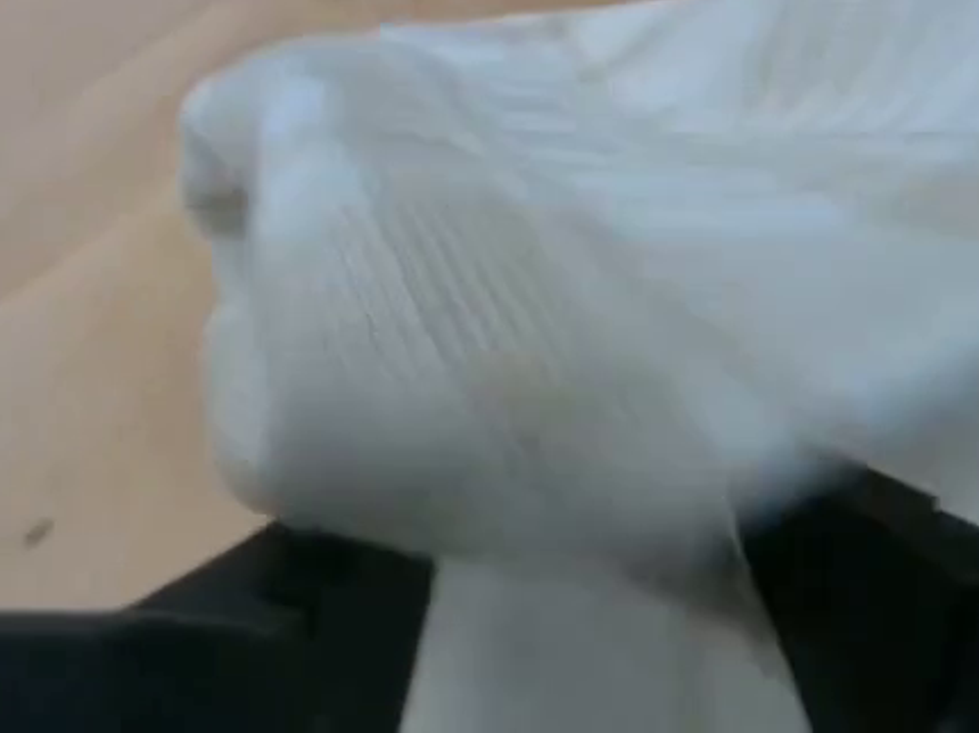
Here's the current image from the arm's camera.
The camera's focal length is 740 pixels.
In the wrist camera frame, the gripper points at the cloth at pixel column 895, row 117 by going up.
To bring the tool in line with the cloth, nudge it right.
Ignoring sideways offset, the cloth is ahead of the fingertips along the gripper's axis by 9.5 centimetres.
